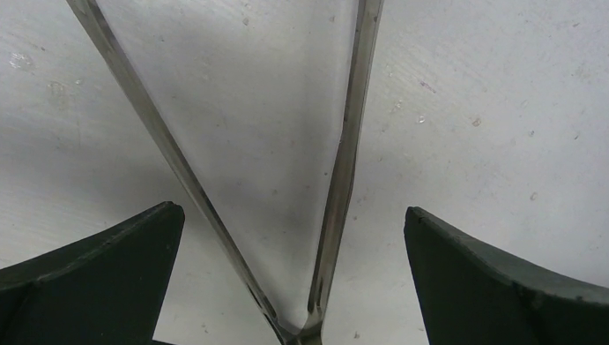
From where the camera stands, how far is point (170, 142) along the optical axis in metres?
0.175

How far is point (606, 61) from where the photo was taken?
22.9 centimetres

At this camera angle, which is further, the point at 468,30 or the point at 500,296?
the point at 468,30

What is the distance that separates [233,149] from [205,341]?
118 millimetres

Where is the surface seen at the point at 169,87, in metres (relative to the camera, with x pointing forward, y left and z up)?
(0.167, 0.059, 0.037)

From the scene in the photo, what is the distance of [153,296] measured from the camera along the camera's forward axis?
0.409 ft

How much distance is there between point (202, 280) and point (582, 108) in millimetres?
252

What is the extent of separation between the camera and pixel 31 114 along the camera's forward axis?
15.5 cm

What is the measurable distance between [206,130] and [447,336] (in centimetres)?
13.0

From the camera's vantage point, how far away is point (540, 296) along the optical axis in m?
0.063

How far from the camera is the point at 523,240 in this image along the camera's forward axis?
267mm

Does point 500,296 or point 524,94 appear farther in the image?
point 524,94

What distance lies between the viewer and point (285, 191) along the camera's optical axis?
20.1 cm

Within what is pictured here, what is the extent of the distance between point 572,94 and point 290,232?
19.1cm

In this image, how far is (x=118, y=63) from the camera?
6.19 inches

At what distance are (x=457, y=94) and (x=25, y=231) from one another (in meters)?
0.226

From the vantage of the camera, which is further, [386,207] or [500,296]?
[386,207]

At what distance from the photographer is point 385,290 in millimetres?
248

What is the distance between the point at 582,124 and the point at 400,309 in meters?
0.168

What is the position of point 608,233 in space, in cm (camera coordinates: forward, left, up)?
(29.1, -23.4, -4.7)

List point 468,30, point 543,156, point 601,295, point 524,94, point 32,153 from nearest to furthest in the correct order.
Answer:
point 601,295 < point 32,153 < point 468,30 < point 524,94 < point 543,156

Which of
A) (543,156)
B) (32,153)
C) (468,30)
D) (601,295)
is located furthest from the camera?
(543,156)

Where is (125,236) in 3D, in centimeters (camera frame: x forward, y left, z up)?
(10.4, 4.9, -1.7)
